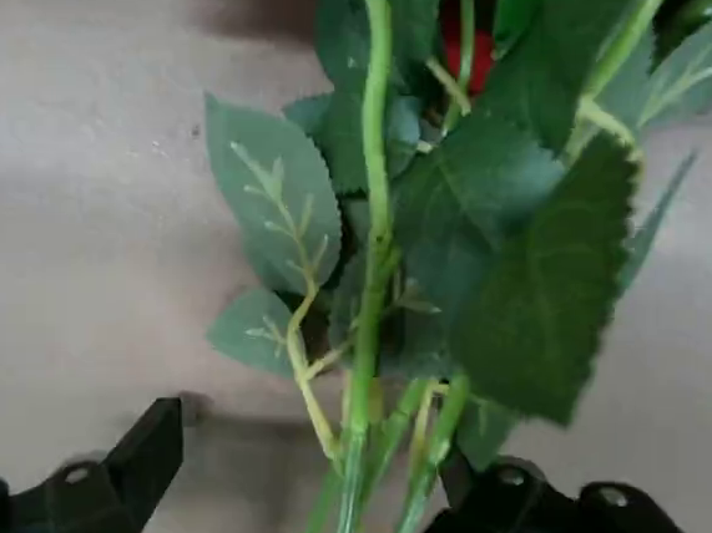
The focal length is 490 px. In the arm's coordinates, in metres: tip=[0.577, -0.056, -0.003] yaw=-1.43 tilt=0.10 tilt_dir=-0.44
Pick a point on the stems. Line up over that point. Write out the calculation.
Stems: at (365, 324)
Going straight down, the gripper lands at: (311, 411)
Error right in the picture ≈ 0.013 m
Error up in the picture ≈ 0.037 m
Picture right, in the arm's axes = (cos(yaw), sin(yaw)) = (cos(-1.43), sin(-1.43)) = (0.140, -0.990)
Picture up, in the arm's axes = (-sin(yaw), cos(yaw)) = (0.990, 0.140)
Move = error right · picture right + error up · picture up = 0.013 · (0.140, -0.990) + 0.037 · (0.990, 0.140) = (0.038, -0.008) m
Goal = tip + move = (0.577, -0.056) + (0.038, -0.008) = (0.615, -0.064) m
Length of the move = √(0.038² + (-0.008)²) = 0.039 m
Lined up already (within 0.02 m)? 0.039 ≥ 0.02, so no
